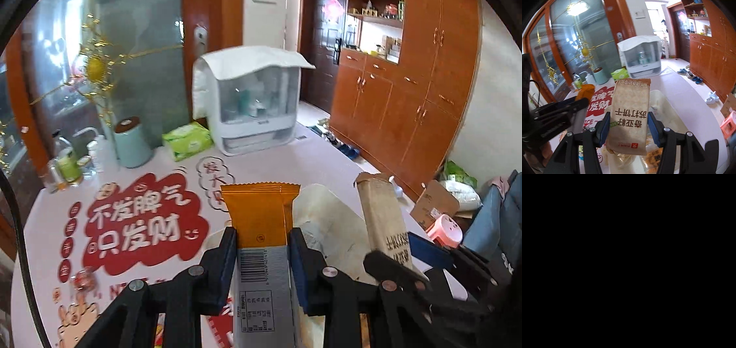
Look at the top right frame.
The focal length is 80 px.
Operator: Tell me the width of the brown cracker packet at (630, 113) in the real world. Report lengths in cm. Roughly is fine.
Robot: Approximately 5 cm.
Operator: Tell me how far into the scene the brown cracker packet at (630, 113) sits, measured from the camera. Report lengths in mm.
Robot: Close to 113 mm.
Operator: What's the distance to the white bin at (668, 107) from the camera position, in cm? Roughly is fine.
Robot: 28 cm, roughly.
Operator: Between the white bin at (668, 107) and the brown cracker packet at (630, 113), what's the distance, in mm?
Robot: Just about 222 mm.
